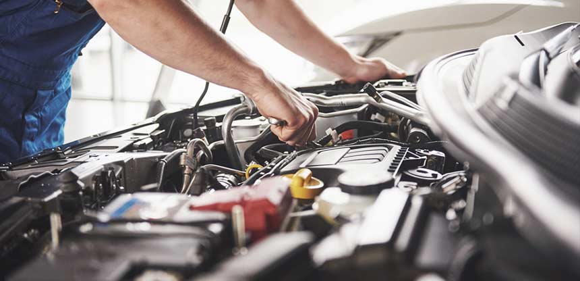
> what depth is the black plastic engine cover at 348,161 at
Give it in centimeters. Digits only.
157.6
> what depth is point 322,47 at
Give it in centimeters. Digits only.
256.0
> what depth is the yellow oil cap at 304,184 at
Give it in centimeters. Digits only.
139.1
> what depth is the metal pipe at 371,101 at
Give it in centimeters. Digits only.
192.8
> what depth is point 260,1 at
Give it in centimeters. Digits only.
250.9
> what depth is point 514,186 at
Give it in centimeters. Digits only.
102.1
